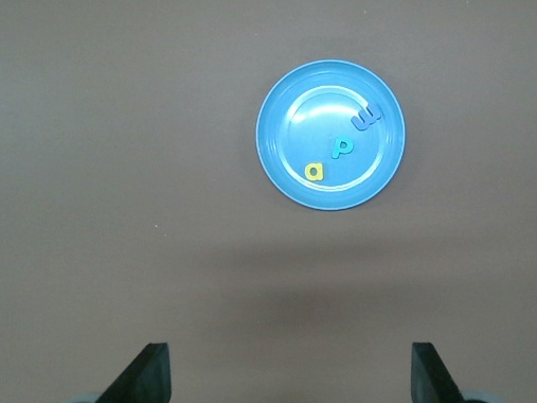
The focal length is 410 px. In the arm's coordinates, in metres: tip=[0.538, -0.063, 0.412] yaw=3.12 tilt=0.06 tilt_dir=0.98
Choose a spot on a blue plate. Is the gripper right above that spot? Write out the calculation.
Blue plate: pixel (283, 106)
Where the gripper would land: (320, 201)
Offset right in the image: about -0.048 m
Offset up in the image: about 0.128 m
Image right, in the arm's axes = (cos(yaw), sin(yaw)) = (cos(3.12), sin(3.12)) = (-1.000, 0.022)
Image up, in the arm's axes = (-sin(yaw), cos(yaw)) = (-0.022, -1.000)
Move = offset right * image right + offset up * image up = -0.048 * (-1.000, 0.022) + 0.128 * (-0.022, -1.000) = (0.045, -0.129) m
Target = tip + move = (0.538, -0.063) + (0.045, -0.129) = (0.583, -0.192) m
Distance to move = sqrt(0.045^2 + (-0.129)^2) = 0.137 m
Lined up (within 0.02 m)? 0.137 >= 0.02, so no
